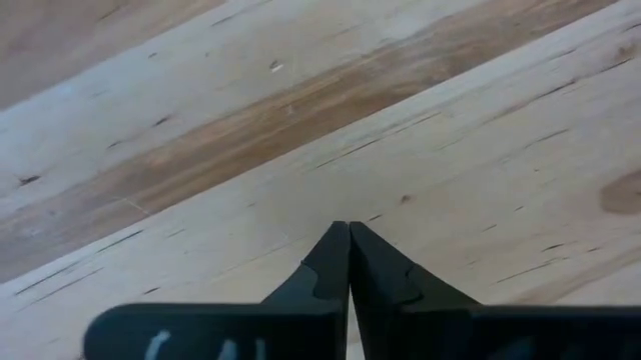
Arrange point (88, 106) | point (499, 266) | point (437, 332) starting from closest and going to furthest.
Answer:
point (437, 332) → point (88, 106) → point (499, 266)

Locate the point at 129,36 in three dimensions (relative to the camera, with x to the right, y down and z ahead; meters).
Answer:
(-0.049, -0.038, 0.082)

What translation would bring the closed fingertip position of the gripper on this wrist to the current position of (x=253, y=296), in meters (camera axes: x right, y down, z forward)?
(-0.034, 0.021, 0.004)

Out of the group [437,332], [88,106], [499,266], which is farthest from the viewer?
[499,266]

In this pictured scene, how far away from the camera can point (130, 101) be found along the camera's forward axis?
8.8 centimetres

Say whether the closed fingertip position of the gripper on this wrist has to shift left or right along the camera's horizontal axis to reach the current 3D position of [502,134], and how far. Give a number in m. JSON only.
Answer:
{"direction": "right", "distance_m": 0.046}

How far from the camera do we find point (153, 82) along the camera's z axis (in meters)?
0.087

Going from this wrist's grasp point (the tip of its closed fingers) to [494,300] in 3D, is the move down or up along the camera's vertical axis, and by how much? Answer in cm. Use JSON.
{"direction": "down", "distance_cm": 2.6}

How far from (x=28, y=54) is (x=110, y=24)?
0.023 metres

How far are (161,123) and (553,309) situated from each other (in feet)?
0.311

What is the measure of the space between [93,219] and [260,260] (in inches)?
2.07

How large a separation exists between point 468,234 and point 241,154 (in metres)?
0.080

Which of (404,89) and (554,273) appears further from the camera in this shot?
(554,273)

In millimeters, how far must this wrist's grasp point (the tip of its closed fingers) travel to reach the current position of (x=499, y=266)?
56

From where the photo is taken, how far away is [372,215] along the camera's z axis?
0.106 metres

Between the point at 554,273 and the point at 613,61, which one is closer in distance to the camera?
the point at 613,61

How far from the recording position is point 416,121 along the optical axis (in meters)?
0.096

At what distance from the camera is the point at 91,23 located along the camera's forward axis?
8.0cm

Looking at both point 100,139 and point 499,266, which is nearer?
point 100,139

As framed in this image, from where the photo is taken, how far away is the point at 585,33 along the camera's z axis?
9.1 centimetres

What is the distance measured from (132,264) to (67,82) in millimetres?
57

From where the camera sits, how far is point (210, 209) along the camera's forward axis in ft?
0.330

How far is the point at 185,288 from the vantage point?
0.110 m

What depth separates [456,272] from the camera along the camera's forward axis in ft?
0.385

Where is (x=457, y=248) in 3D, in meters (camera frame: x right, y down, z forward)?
(0.047, 0.023, 0.114)

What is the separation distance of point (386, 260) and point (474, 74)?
60 mm

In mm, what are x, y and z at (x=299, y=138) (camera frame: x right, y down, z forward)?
(-7, -13, 95)
